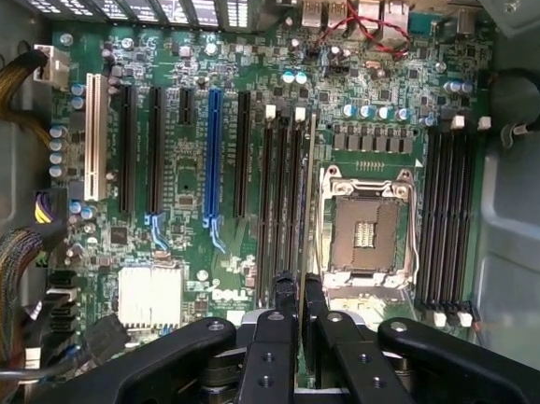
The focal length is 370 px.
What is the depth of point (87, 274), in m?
0.268
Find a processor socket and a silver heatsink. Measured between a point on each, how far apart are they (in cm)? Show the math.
Processor socket: pixel (366, 232), depth ≈ 27.9 cm
Silver heatsink: pixel (151, 296), depth ≈ 26.3 cm
Difference across the image ≈ 16.4 cm
Depth difference = 27.9 - 26.3 = 1.6 cm
Total distance = √(difference across the image² + depth difference²) = √(16.4² + 1.6²) = 16.5 cm
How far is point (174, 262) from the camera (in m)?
0.269
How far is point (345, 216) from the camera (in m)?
0.276
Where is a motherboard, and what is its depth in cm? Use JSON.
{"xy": [189, 175], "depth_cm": 26.8}
